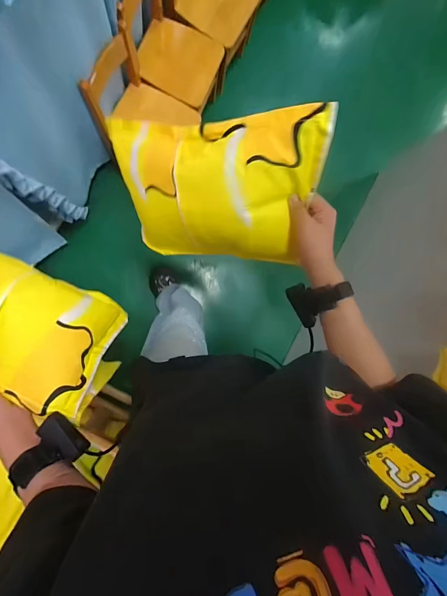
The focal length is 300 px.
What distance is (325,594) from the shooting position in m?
0.141

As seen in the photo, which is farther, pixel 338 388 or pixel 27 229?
pixel 27 229

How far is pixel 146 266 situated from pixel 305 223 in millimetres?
994

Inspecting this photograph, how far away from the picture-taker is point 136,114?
3.589 ft

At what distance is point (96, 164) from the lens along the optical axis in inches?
49.37

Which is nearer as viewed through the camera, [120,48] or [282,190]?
[282,190]

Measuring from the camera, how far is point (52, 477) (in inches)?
15.53

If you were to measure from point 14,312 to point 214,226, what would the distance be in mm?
345

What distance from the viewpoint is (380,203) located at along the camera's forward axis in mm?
1427

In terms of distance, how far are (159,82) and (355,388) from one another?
48.84 inches

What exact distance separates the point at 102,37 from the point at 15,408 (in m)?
0.963

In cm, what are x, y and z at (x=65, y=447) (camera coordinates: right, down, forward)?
(-21.3, 20.2, 41.1)

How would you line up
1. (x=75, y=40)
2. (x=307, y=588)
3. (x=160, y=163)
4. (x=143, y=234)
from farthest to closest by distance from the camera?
1. (x=75, y=40)
2. (x=143, y=234)
3. (x=160, y=163)
4. (x=307, y=588)

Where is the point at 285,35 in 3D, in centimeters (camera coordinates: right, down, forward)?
(41.5, -176.3, 204.1)

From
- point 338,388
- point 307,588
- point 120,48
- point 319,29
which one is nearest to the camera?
point 307,588

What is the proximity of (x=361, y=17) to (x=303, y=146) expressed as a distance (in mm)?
2197

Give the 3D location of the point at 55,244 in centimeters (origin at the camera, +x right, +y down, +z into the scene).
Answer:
(-66.1, -21.1, 119.7)

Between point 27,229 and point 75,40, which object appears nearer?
point 75,40

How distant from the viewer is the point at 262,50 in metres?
2.130

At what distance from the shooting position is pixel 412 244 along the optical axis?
116.1 centimetres

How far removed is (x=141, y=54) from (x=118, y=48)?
23.8 centimetres

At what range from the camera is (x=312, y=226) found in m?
0.450

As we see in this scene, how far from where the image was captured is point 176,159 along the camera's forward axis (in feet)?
1.566
